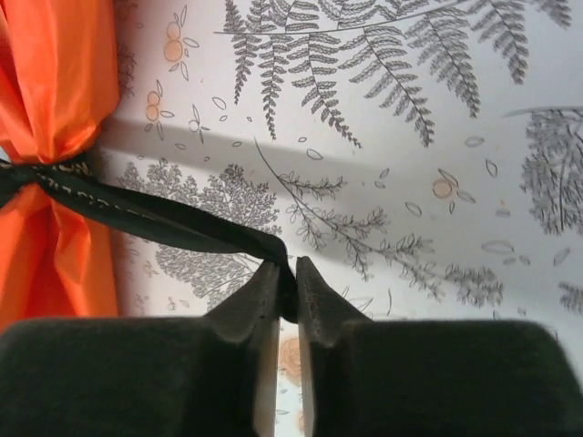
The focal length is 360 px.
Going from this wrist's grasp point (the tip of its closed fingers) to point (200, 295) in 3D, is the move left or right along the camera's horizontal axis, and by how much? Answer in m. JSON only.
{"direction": "left", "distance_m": 0.054}

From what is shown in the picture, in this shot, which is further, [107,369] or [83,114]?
[83,114]

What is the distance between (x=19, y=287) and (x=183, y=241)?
0.454ft

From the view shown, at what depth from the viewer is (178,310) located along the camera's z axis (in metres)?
0.228

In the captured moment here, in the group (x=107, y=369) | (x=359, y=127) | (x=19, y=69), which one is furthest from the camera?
(x=19, y=69)

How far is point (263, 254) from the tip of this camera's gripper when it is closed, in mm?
13

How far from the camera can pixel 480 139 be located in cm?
13.9

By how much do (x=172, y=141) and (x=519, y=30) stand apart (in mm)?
171

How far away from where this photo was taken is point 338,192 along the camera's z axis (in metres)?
0.168

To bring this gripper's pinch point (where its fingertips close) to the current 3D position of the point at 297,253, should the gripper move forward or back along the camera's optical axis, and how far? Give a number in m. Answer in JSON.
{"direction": "forward", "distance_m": 0.034}

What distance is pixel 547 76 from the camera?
126mm

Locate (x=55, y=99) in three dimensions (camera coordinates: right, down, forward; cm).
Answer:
(-12.4, -6.1, 18.5)

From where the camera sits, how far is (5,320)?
0.209 metres

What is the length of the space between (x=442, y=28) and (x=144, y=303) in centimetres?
23.0

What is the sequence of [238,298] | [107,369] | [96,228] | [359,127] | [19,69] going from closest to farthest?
[107,369]
[238,298]
[359,127]
[19,69]
[96,228]

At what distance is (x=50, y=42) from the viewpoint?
0.177 metres

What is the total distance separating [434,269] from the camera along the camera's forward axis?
15.5 cm

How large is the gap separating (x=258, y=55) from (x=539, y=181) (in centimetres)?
13.3

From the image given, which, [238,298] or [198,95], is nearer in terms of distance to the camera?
[238,298]

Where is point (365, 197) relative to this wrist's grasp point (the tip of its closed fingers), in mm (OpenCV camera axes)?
(35, -28, 13)

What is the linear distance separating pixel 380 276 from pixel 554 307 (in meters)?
0.068

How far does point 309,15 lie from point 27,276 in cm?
21.9

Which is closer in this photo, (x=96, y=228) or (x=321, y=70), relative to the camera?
(x=321, y=70)

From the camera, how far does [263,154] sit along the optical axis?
0.593ft

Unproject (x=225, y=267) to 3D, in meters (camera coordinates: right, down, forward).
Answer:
(-0.039, 0.029, 0.205)

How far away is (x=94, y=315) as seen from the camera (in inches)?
8.79

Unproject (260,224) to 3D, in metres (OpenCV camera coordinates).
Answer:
(-0.017, 0.004, 0.189)
